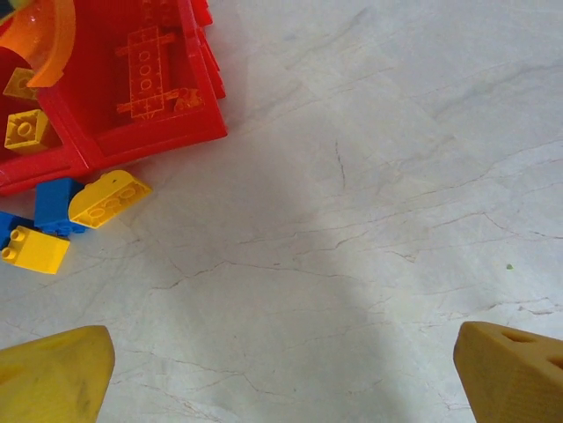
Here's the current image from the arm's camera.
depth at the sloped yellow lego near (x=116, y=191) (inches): 11.2
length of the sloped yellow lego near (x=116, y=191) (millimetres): 64
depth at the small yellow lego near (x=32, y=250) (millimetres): 291
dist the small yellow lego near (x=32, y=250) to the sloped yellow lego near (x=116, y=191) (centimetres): 9.1
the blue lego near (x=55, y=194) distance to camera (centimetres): 29.2
